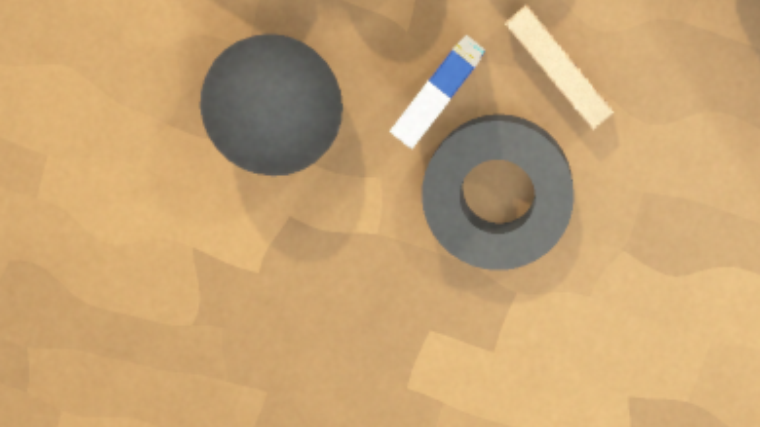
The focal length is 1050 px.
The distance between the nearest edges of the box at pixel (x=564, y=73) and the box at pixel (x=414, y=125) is 1.4 cm.
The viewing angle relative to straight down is 16°.
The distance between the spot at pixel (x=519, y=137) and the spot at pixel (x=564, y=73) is 3.2 cm.
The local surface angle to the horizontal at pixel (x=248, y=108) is 8°.
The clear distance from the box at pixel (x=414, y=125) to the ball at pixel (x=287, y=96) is 2.6 cm.
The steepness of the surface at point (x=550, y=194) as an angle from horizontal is 0°.
